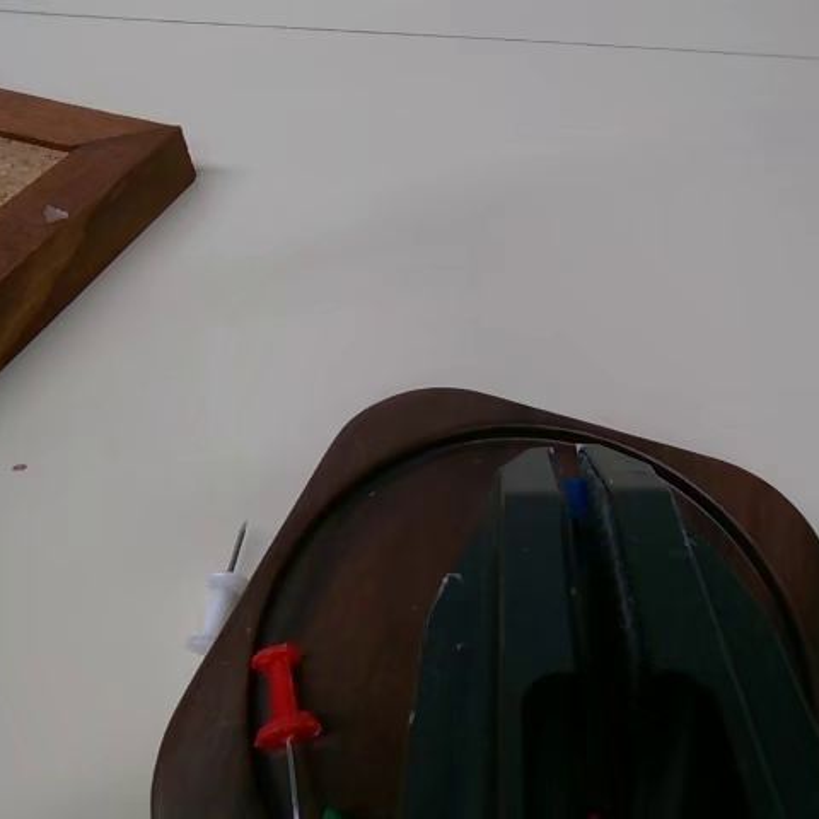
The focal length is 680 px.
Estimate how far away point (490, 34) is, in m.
0.284
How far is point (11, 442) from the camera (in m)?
0.141
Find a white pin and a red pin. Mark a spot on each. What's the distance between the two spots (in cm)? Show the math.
White pin: pixel (220, 598), depth ≈ 12.0 cm
Red pin: pixel (278, 691), depth ≈ 10.8 cm
Difference in the image plane ≈ 1.8 cm
Depth difference = 12.0 - 10.8 = 1.2 cm
Total distance = √(difference in the image plane² + depth difference²) = √(1.8² + 1.2²) = 2.2 cm
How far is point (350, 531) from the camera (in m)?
0.128
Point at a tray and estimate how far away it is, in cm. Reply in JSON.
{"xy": [388, 514], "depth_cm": 13.1}
